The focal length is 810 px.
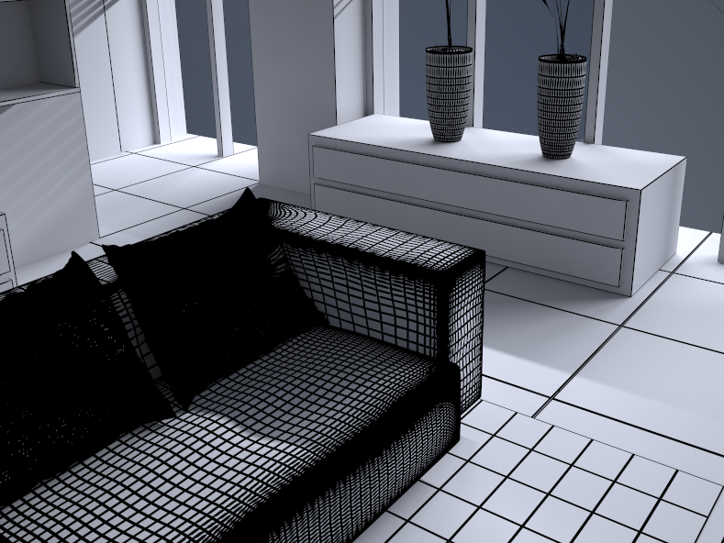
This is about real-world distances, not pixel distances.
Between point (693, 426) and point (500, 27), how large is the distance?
12439 mm

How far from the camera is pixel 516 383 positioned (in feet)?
8.72

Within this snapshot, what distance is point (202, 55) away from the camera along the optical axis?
10029 millimetres

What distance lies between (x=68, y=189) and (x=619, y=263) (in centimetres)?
248

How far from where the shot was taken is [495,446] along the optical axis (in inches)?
92.4

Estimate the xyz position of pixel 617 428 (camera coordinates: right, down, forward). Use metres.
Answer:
(0.75, 0.46, 2.42)

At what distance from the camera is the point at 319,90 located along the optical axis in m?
4.26

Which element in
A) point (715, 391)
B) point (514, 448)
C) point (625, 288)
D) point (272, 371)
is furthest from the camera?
point (625, 288)

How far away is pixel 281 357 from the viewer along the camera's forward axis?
2.25 metres

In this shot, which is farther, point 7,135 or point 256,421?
point 7,135

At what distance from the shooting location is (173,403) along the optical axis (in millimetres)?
2036

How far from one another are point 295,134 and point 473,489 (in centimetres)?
274

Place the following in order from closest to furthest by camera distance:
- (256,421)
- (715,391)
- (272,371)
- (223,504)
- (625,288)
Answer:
(223,504)
(256,421)
(272,371)
(715,391)
(625,288)

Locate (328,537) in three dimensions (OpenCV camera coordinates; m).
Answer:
(-0.07, 0.57, 1.80)

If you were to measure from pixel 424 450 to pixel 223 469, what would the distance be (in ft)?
1.75

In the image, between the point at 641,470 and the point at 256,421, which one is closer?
the point at 256,421

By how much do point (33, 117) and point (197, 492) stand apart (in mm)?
2410

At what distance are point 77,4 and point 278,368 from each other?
3743mm

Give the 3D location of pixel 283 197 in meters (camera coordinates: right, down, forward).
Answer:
(-0.44, -0.41, 4.51)

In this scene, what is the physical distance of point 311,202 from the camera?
414 centimetres

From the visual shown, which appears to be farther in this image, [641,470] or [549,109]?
[549,109]

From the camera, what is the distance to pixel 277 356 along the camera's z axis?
2257 millimetres

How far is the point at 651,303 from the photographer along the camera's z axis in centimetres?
319
